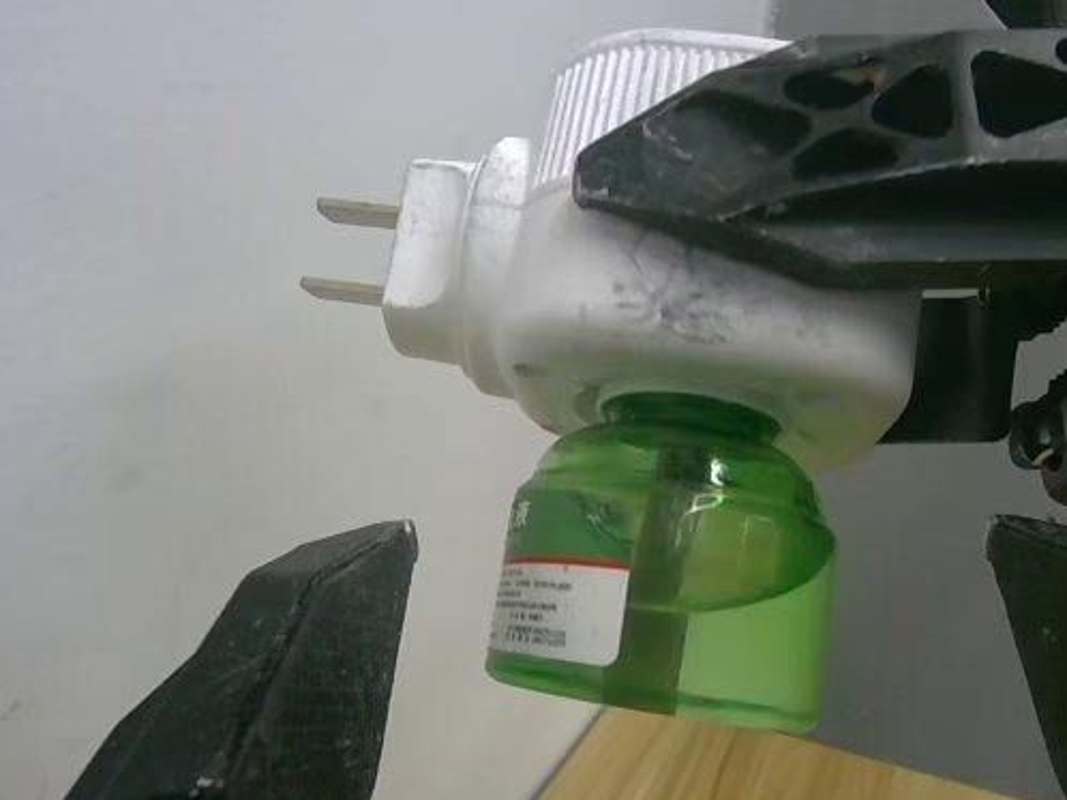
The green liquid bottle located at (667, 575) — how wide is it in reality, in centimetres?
4.0
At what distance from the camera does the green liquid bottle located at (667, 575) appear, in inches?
3.7
